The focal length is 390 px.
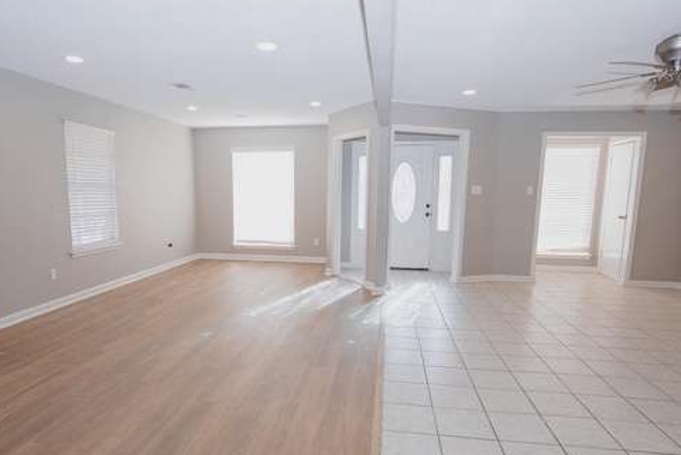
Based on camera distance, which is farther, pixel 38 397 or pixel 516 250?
pixel 516 250

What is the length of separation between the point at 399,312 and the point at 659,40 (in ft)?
10.3

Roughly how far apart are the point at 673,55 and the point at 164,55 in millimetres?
3756

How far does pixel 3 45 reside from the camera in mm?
3011

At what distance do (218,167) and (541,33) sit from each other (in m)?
5.65

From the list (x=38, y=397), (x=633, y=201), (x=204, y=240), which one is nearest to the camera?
(x=38, y=397)

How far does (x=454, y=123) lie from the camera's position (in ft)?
18.0

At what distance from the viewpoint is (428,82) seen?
4.22m

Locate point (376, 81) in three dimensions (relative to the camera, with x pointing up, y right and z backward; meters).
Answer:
(1.11, 0.26, -3.05)

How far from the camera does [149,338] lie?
11.3 feet

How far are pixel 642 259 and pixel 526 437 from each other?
4876 mm

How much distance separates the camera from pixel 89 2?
2333mm

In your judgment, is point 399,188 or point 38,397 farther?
point 399,188

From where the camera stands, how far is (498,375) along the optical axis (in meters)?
2.93

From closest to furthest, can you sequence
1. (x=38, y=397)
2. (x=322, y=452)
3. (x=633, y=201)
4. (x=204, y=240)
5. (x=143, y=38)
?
(x=322, y=452)
(x=38, y=397)
(x=143, y=38)
(x=633, y=201)
(x=204, y=240)

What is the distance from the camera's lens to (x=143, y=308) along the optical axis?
4.27m

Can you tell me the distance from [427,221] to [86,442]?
549 centimetres

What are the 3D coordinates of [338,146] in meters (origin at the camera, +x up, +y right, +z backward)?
(1.18, -0.05, -5.81)

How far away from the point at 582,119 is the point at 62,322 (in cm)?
689

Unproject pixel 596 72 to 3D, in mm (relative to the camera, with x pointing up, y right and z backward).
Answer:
(1421, 2361, -3820)

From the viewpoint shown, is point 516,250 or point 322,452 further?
point 516,250

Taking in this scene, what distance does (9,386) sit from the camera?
8.26 feet

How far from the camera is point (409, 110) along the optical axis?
17.0 feet
